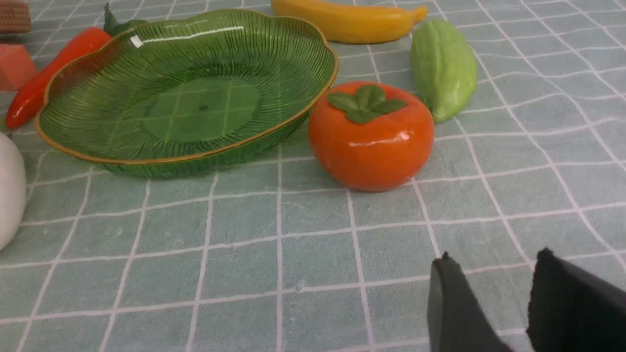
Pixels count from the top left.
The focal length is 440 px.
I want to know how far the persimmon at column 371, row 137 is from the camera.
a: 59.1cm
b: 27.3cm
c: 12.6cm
b
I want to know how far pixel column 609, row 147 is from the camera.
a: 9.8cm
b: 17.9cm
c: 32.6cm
c
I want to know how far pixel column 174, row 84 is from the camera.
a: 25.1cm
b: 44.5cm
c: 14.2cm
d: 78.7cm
b
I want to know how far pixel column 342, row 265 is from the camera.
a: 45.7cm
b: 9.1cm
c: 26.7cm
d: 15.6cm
c
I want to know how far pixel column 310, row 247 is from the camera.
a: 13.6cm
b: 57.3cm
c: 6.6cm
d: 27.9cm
d
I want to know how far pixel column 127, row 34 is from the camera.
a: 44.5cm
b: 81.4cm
a
